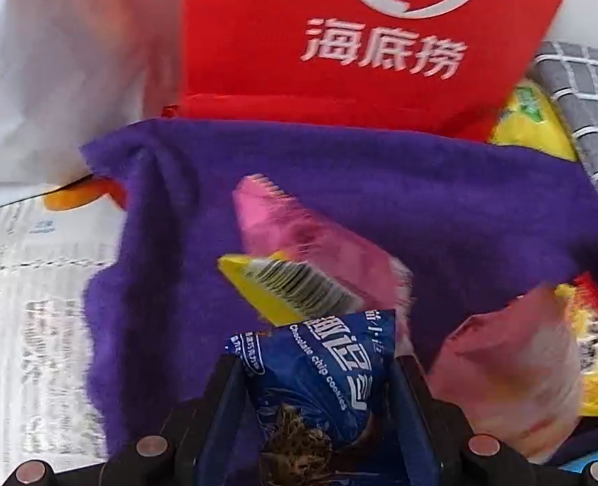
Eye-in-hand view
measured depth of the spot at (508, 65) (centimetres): 23
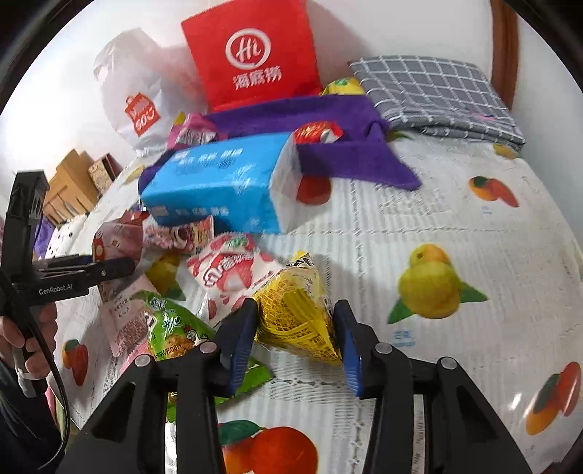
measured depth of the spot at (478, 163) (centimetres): 22
